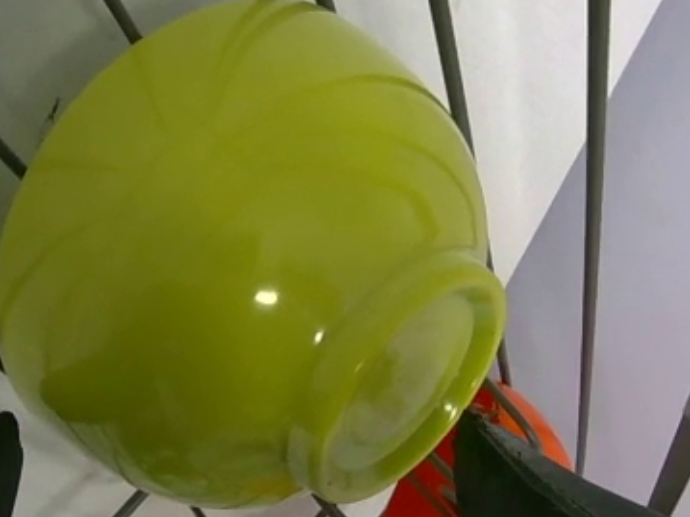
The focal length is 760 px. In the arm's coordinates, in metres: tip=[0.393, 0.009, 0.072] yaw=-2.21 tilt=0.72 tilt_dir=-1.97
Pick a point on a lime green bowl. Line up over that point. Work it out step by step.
Lime green bowl: at (250, 300)
Where the gripper would land: (232, 434)
Gap right in the image ≈ -0.003 m
Gap up in the image ≈ 0.041 m
Image right, in the arm's axes = (cos(yaw), sin(yaw)) = (cos(-2.21), sin(-2.21)) = (-0.597, -0.803)
Image up, in the arm's axes = (-sin(yaw), cos(yaw)) = (0.803, -0.597)
Move = gap right * image right + gap up * image up = -0.003 * (-0.597, -0.803) + 0.041 * (0.803, -0.597) = (0.035, -0.022) m
Target = tip + move = (0.393, 0.009) + (0.035, -0.022) = (0.428, -0.013) m
Length of the move = sqrt(0.035^2 + (-0.022)^2) = 0.041 m
Lined up to begin with (within 0.02 m)? 0.041 >= 0.02, so no
